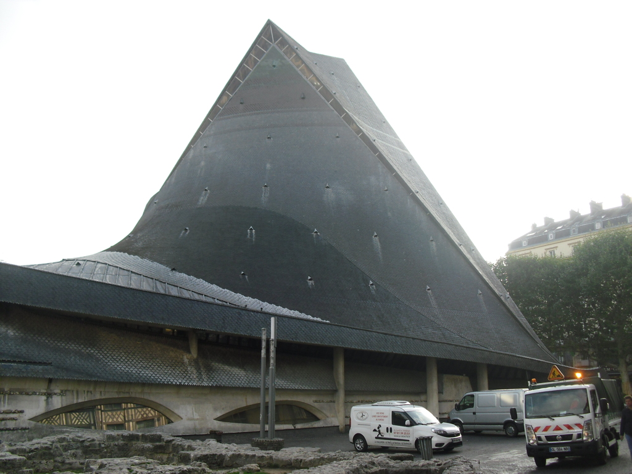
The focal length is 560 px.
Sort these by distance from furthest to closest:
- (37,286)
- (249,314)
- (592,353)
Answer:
(592,353) > (249,314) > (37,286)

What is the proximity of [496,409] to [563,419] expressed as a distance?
758cm

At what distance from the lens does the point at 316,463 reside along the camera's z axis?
9914mm

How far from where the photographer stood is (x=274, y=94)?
33094 millimetres

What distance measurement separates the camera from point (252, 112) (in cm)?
3244

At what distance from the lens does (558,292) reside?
4200 cm

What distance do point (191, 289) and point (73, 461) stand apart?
499 inches

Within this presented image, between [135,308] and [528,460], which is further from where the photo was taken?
[135,308]

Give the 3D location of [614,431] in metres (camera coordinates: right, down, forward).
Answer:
(6.49, 4.22, 12.12)

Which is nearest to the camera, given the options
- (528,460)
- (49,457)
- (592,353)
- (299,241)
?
(49,457)

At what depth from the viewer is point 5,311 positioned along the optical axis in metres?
15.5

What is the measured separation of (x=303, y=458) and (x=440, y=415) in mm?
17431

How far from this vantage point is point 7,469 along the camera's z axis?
8.24 meters

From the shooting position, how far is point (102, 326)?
1739 centimetres

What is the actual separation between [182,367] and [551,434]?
11.5 m

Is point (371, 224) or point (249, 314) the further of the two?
point (371, 224)

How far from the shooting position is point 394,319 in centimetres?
2486

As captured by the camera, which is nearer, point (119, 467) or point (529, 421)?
point (119, 467)

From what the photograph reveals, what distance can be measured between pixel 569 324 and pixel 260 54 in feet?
97.1

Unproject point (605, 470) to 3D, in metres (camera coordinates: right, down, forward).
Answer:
(5.30, 4.28, 10.21)

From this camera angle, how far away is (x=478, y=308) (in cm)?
2841

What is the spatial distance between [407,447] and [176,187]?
66.9 feet

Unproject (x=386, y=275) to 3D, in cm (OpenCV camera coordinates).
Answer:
(333, 183, 2647)
